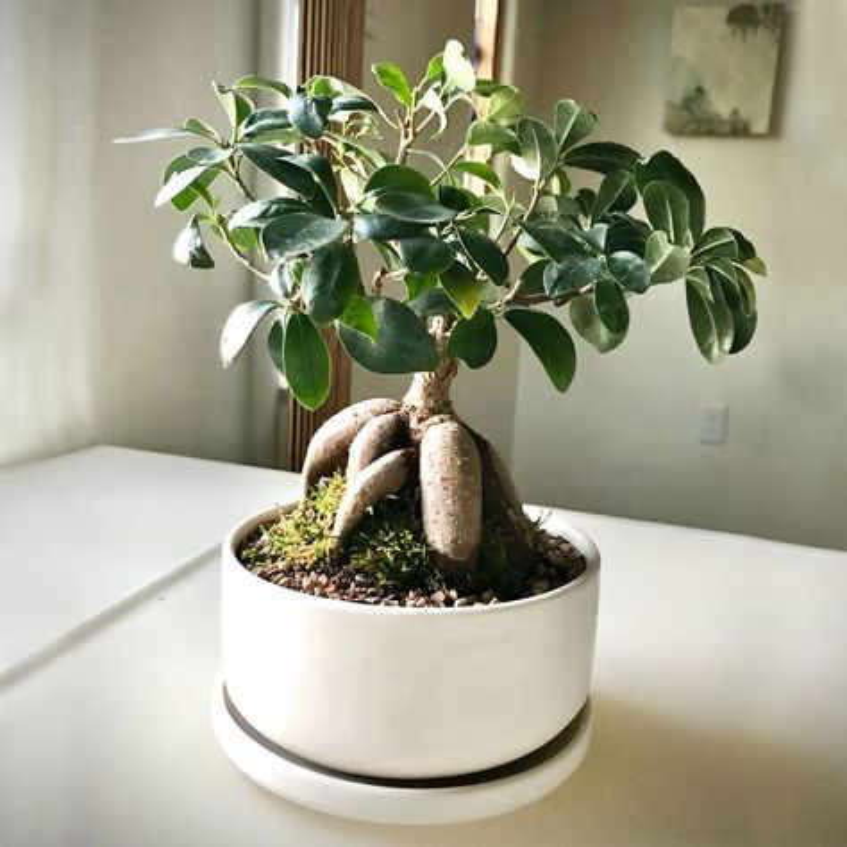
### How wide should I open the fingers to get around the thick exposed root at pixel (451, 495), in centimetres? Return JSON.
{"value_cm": 3.0}

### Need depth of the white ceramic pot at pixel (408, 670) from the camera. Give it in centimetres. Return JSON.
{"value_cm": 65.1}

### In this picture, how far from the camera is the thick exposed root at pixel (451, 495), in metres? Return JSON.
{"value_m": 0.694}

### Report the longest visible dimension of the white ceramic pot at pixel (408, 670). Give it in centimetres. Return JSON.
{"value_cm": 16.8}

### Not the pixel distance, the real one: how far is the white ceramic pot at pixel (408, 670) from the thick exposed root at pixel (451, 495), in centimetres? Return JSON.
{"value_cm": 9.1}

